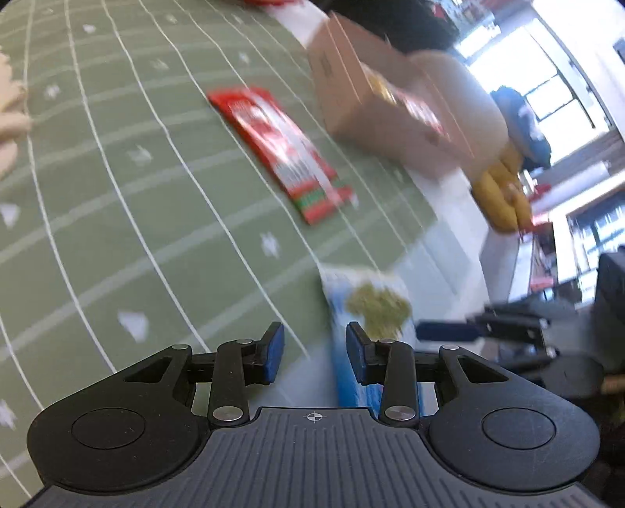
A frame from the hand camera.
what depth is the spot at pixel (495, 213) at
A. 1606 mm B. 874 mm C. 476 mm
A. 1606 mm

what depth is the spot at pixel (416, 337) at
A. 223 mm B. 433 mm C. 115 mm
A. 223 mm

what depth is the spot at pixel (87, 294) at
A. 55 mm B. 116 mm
B. 116 mm

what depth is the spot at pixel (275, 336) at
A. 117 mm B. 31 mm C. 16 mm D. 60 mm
A. 117 mm

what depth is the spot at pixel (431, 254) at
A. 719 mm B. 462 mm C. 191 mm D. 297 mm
D. 297 mm

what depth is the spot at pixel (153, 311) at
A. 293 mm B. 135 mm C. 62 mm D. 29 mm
B. 135 mm

